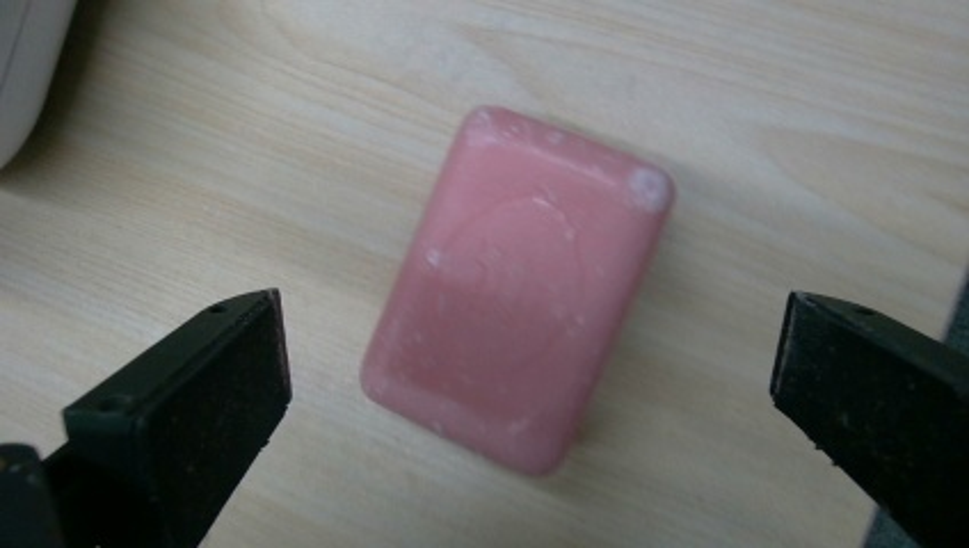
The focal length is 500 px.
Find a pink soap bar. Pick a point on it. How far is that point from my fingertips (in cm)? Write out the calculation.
Where the fingertips would meet: pixel (523, 302), depth ≈ 11.2 cm
Pink soap bar: pixel (519, 284), depth ≈ 11.0 cm
Forward = object depth - fingertip depth = 11.0 - 11.2 = -0.2 cm
Right of the fingertips ≈ -0.1 cm
Down from the fingertips ≈ -0.4 cm
Straight-line distance = √(forward² + right² + down²) = √((-0.2)² + (-0.1)² + (-0.4)²) = 0.5 cm
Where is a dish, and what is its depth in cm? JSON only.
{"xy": [28, 69], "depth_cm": 13.2}
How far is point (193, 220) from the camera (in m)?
0.154
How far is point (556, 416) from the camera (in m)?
0.109
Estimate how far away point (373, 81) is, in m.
0.146
